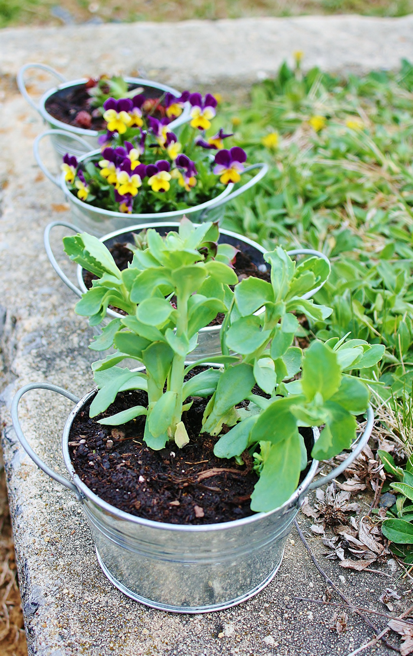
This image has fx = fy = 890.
Of the pair the metal bucket handle at <24, 440> and point <338, 493>, the one farther out is point <338, 493>.
The estimated depth of the thick green leaf at <278, 475> from the camera is 52cm.
By my estimate, the galvanized metal bucket at <182, 547> is 52cm from the camera.
Point <361, 513> lies at roughly 66cm from the camera.
For point <307, 408> versus point <341, 543>, closer to the camera is point <307, 408>.
